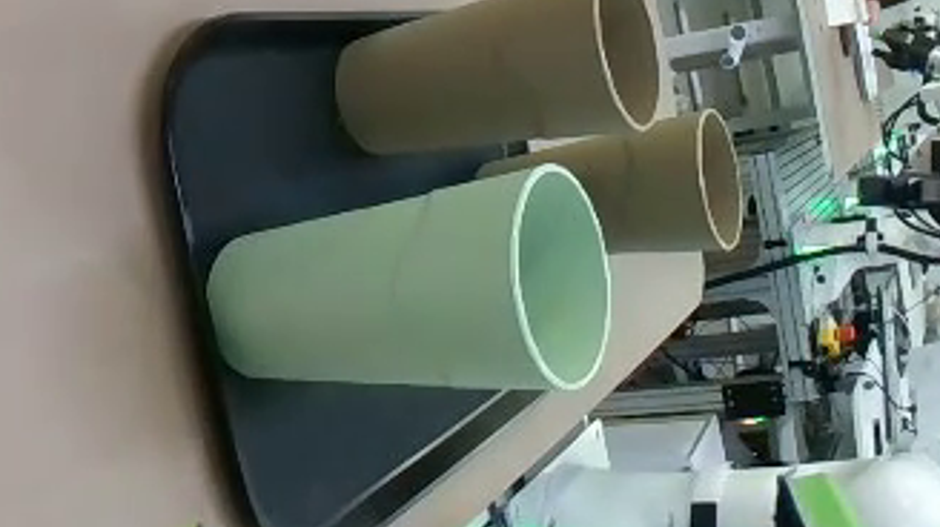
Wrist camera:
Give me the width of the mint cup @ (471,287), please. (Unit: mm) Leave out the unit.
70
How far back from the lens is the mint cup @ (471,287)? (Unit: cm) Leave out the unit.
36
